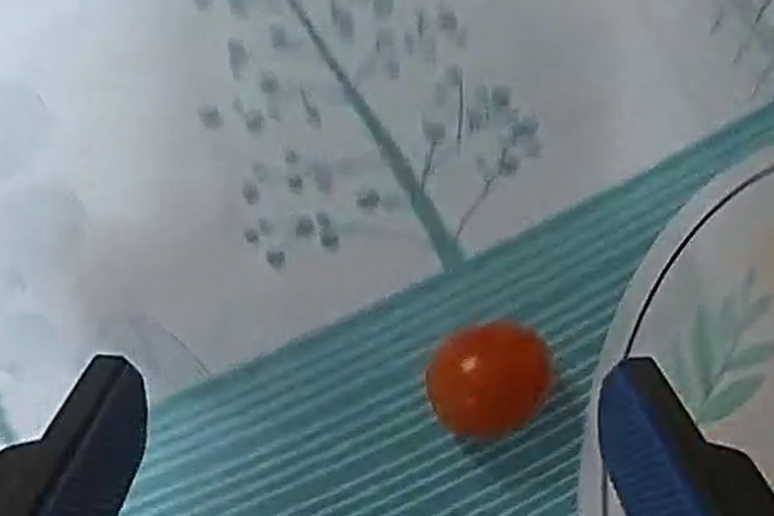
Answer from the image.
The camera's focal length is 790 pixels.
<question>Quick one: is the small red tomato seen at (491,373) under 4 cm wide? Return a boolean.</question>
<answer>true</answer>
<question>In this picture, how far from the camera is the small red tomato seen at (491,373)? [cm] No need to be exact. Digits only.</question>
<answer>17</answer>
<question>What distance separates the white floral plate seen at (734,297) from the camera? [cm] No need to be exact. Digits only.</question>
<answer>20</answer>
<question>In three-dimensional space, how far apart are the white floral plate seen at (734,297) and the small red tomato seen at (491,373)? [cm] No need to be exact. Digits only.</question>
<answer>8</answer>
